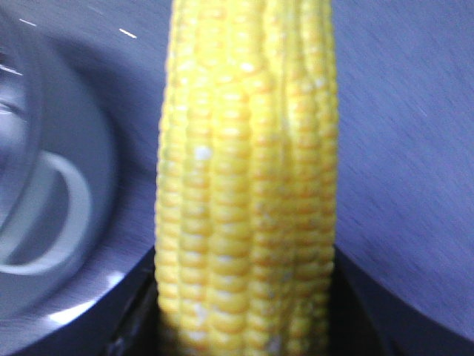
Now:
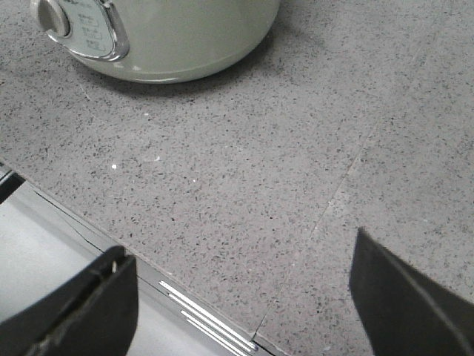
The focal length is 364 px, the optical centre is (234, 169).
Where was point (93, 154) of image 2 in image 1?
out of view
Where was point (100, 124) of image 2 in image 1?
out of view
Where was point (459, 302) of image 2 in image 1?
on the gripper
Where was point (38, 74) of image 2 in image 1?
out of view
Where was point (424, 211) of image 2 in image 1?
out of view
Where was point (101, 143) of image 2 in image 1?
out of view
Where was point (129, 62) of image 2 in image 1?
out of view
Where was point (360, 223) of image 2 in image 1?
out of view
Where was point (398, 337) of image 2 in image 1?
on the gripper
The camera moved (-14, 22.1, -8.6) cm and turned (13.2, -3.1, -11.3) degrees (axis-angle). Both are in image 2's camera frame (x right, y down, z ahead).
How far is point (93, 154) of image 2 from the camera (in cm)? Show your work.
Match in image 1: out of view, so can't triangulate
Estimated depth ≈ 33.4 cm
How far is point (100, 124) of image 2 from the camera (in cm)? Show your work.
Match in image 1: out of view, so can't triangulate
Estimated depth ≈ 35.2 cm
